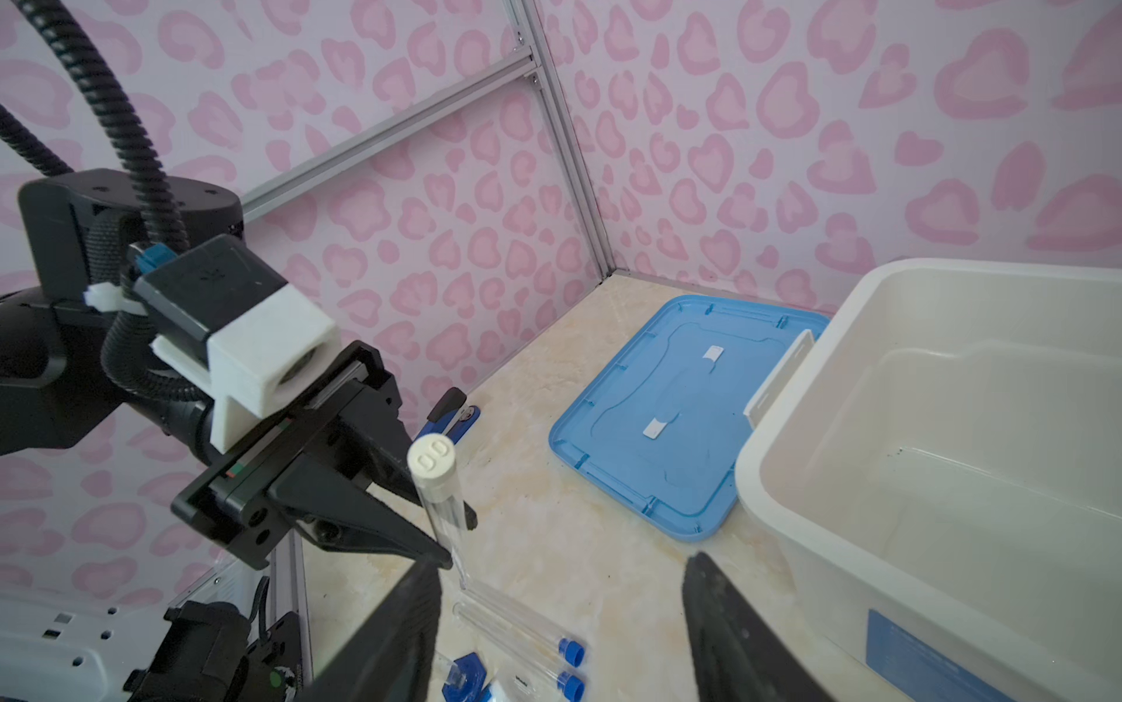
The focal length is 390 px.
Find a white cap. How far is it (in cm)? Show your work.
Pixel: (430, 457)
Endpoints: (409, 467), (455, 467)
Size in pixels = 455 - 409 = 46 px
Physical size ≈ 1.5 cm
Distance = focal length × physical size / size in pixels = 390 × 1.5 / 46 = 12.7 cm
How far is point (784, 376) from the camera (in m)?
0.29
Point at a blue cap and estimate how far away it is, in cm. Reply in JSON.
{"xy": [570, 649], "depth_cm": 34.0}
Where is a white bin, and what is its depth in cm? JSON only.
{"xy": [929, 464], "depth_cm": 34.2}
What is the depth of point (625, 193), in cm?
72.9
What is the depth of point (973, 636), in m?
0.14
